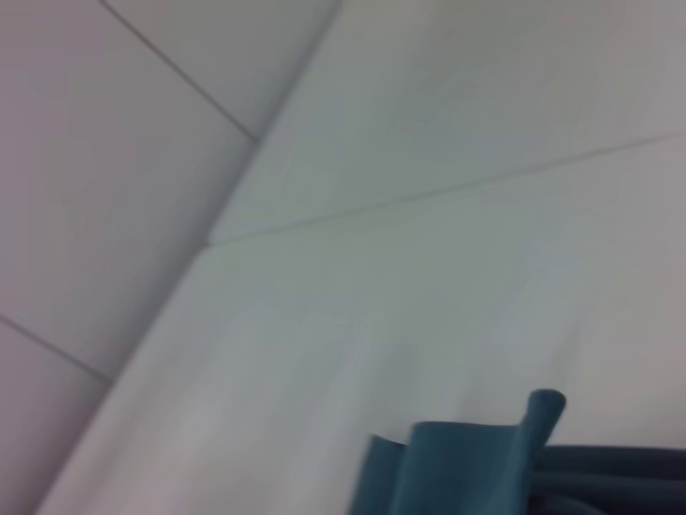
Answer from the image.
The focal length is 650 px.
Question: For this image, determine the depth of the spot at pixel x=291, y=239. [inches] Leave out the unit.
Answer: 26.4

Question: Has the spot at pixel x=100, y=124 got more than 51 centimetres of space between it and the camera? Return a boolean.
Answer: true

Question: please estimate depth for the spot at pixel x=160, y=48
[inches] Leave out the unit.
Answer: 34.3

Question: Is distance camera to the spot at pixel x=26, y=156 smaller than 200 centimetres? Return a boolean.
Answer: true

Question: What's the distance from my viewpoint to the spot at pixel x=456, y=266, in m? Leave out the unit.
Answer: 0.450

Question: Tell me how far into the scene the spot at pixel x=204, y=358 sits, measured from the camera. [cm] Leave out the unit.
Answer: 65.2

